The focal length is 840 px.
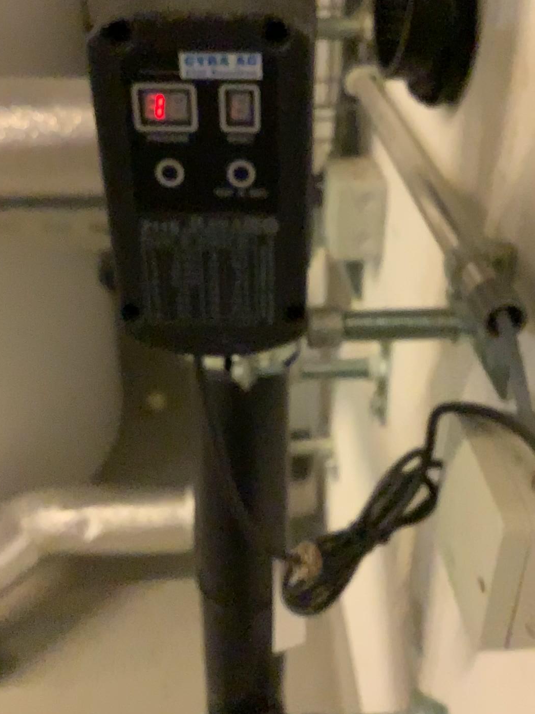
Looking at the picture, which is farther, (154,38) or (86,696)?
(86,696)

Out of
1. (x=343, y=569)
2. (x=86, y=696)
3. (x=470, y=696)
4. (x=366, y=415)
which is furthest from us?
(x=86, y=696)

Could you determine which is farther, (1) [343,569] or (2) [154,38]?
(1) [343,569]

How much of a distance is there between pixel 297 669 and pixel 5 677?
0.41 meters

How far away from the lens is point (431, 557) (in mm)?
649

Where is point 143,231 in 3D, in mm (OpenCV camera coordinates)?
(-44, -44, 295)

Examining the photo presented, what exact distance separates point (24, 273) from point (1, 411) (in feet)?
0.73

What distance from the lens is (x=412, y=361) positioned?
0.71m

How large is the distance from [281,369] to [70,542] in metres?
0.80

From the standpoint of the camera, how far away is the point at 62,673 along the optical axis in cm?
122

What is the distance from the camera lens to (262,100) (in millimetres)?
265

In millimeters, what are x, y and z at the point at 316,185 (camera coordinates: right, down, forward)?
(18, -63, 305)

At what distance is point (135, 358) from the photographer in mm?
1642

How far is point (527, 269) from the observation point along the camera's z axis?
0.43 metres

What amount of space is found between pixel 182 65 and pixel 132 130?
0.09ft

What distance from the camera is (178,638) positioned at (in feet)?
4.17

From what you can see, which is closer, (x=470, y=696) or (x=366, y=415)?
(x=470, y=696)

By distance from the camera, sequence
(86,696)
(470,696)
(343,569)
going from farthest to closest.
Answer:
(86,696) → (470,696) → (343,569)

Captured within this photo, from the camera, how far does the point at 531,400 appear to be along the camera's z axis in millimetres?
430

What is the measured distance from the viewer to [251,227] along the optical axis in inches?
11.5

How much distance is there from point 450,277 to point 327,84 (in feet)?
1.13

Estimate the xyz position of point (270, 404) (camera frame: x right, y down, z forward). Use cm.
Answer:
(0, 3, 50)

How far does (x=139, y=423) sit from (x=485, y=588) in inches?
56.6
